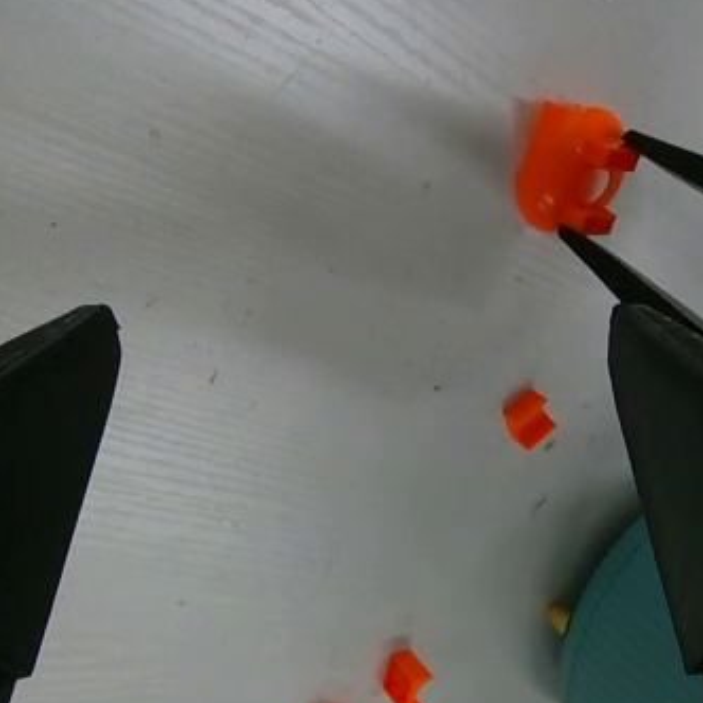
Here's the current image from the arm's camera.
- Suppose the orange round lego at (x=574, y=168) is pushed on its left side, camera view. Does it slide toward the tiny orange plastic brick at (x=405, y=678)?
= no
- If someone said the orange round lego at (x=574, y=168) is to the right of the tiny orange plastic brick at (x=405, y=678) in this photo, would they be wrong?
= no
